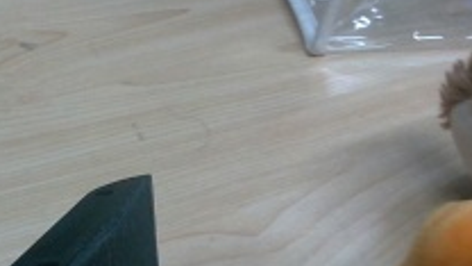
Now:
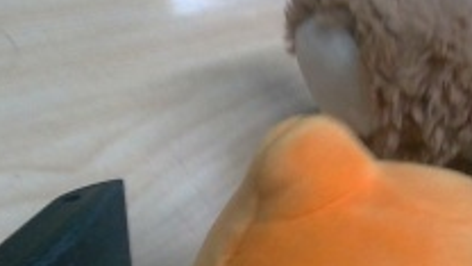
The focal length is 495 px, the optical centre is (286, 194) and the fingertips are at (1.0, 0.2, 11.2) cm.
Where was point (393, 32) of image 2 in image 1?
out of view
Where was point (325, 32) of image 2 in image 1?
out of view
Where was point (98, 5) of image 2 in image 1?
[270, 91]
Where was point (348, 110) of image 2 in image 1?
out of view
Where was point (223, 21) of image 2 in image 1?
[376, 97]
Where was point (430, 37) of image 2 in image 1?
out of view
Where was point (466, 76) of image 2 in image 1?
out of view
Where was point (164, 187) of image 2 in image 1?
[330, 250]
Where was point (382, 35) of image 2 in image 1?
out of view
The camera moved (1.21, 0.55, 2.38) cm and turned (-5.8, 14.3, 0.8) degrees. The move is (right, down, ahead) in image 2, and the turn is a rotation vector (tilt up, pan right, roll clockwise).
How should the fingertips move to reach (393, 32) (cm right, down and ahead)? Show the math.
Match in image 1: out of view, so can't triangulate
Depth by eye ≈ 16.3 cm
Right of the camera = (x - centre x) * depth / focal length = (393 - 286) * 16.3 / 495 = 3.5 cm
Down from the camera = (y - centre y) * depth / focal length = (32 - 194) * 16.3 / 495 = -5.3 cm
Offset = (right, down, depth) - fingertips = (3.5, -5.3, 16.3) - (1.0, 0.2, 11.2) = (2.5, -5.5, 5.1) cm
Between the fingers? no
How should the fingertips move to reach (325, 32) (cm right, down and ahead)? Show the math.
Match in image 1: out of view, so can't triangulate
Depth by eye ≈ 17.3 cm
Right of the camera = (x - centre x) * depth / focal length = (325 - 286) * 17.3 / 495 = 1.4 cm
Down from the camera = (y - centre y) * depth / focal length = (32 - 194) * 17.3 / 495 = -5.7 cm
Offset = (right, down, depth) - fingertips = (1.4, -5.7, 17.3) - (1.0, 0.2, 11.2) = (0.4, -5.9, 6.1) cm
Between the fingers? no
